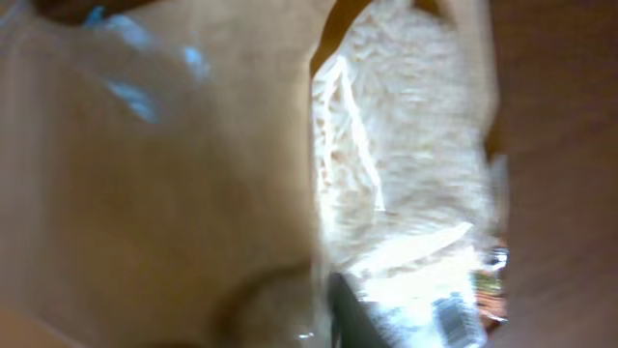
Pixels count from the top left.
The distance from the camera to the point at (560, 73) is 13 centimeters.
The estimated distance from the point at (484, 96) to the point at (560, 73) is 4 centimeters.
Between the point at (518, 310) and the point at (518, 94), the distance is 11 centimeters.
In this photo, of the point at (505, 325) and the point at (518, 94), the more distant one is the point at (505, 325).
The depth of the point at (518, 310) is 16 centimeters.
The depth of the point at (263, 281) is 11 centimeters.
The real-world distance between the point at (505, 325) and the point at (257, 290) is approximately 13 centimeters.
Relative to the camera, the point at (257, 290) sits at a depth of 11 centimeters.
